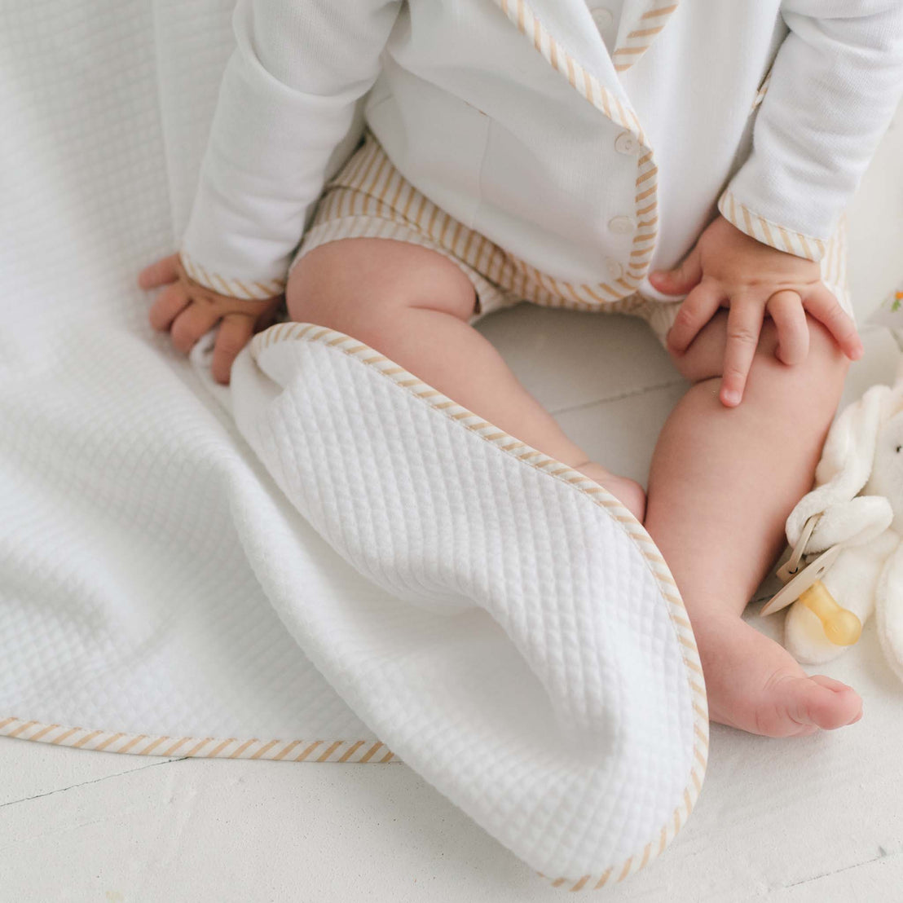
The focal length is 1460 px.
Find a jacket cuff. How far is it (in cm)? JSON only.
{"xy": [769, 229], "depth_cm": 82.0}
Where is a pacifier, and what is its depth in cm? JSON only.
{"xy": [814, 591], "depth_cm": 79.6}
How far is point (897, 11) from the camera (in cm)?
79.4
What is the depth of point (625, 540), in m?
0.754
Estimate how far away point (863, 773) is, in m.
0.753
